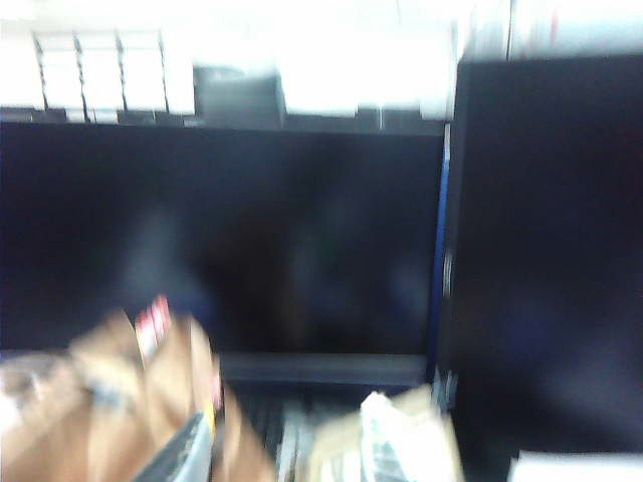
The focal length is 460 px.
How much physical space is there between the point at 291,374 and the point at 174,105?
0.38m

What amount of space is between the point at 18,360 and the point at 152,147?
37.1 centimetres

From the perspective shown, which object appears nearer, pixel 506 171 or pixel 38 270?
pixel 506 171

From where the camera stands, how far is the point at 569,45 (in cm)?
45.0

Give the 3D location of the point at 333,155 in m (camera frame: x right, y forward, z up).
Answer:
(0.007, 0.549, 0.102)

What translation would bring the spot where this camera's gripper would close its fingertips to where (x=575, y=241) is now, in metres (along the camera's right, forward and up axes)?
(0.263, 0.375, 0.035)

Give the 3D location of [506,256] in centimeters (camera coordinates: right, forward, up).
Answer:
(19.8, 50.5, -1.9)

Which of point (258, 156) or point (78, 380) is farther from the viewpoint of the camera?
point (258, 156)

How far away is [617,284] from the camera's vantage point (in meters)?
0.46

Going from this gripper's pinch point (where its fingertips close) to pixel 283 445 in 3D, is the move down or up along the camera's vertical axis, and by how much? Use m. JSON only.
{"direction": "down", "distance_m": 0.203}

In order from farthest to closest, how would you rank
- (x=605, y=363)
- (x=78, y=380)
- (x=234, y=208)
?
(x=234, y=208) → (x=605, y=363) → (x=78, y=380)

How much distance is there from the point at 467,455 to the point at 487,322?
188mm

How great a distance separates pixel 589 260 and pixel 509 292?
0.09m

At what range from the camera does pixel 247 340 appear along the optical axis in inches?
24.59

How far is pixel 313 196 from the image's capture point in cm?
56.4

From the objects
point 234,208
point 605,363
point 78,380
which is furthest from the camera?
point 234,208

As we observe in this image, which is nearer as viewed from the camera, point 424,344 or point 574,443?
point 574,443

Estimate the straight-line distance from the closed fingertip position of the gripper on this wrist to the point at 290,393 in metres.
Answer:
0.56

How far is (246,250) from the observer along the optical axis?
586mm

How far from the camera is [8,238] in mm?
589

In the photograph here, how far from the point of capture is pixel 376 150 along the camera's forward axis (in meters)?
0.55

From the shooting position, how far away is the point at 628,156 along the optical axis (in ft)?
1.43

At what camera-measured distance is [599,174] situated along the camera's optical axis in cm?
44.8

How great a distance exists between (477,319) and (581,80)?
273mm

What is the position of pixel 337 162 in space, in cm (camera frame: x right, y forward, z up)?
(1.2, 55.2, 9.4)

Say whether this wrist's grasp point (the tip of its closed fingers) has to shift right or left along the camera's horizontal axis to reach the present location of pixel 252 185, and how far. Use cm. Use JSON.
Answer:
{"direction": "left", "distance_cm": 8.3}

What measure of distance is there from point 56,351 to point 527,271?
2.040 ft
